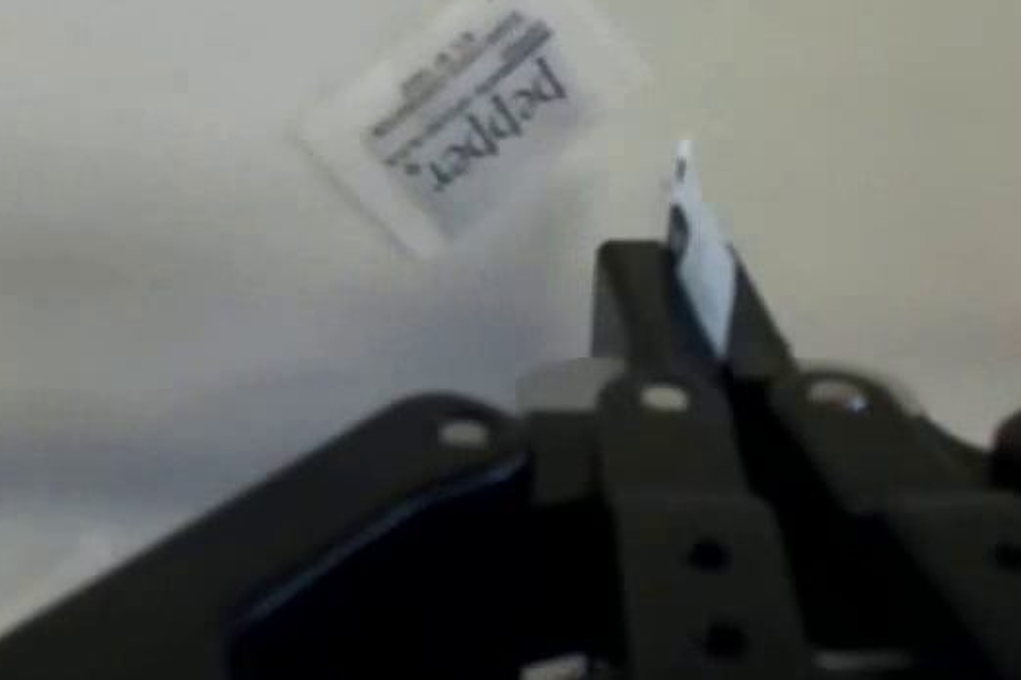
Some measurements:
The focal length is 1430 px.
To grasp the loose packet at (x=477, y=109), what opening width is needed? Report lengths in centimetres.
2.6 cm.
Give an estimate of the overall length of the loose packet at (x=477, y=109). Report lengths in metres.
0.041 m.
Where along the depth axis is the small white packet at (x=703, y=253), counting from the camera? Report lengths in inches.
6.3 in.
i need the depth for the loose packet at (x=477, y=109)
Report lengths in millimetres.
184 mm.
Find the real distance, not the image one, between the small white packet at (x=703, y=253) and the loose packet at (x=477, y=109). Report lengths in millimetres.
38 mm.
